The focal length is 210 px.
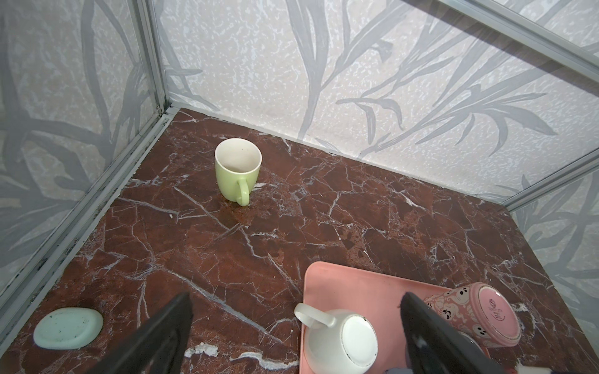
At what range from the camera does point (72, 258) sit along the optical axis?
1.014ft

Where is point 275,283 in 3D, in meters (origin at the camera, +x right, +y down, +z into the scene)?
(-0.040, 0.163, 0.374)

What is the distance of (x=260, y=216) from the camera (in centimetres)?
44.0

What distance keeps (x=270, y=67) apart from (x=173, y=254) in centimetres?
42.9

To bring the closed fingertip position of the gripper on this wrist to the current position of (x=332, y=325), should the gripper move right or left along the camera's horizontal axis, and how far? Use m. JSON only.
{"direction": "right", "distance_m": 0.045}

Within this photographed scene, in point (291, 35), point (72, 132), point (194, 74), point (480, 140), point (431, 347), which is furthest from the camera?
point (480, 140)

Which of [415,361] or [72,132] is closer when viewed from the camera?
[415,361]

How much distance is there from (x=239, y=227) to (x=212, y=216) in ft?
0.18

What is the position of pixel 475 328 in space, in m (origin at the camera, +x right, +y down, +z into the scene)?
(0.280, 0.211, 0.330)

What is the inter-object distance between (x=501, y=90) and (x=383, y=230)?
0.43 meters

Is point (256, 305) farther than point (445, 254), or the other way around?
point (445, 254)

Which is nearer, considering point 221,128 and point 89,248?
point 89,248

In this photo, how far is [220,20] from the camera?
43.9 centimetres

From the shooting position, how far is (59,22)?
0.982 feet

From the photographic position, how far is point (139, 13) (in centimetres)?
41.1

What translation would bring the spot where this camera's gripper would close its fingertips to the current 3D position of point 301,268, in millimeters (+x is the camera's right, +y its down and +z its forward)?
(7, 98, 309)

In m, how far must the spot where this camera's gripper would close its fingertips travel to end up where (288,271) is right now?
0.32

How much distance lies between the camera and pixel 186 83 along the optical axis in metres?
0.54

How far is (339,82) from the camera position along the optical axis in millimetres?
522

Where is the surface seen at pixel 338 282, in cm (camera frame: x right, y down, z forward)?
(7.9, 17.6, 40.7)

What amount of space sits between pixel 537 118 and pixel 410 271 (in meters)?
0.52

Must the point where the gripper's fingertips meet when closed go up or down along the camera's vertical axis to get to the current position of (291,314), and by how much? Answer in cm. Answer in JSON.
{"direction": "down", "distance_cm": 15.3}

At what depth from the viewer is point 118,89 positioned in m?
0.43

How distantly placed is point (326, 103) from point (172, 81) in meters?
0.40

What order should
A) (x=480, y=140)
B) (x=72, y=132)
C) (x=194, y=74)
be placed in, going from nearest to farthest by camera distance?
(x=72, y=132)
(x=194, y=74)
(x=480, y=140)

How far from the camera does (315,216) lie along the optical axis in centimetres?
48.2

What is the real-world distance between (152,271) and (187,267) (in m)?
0.05
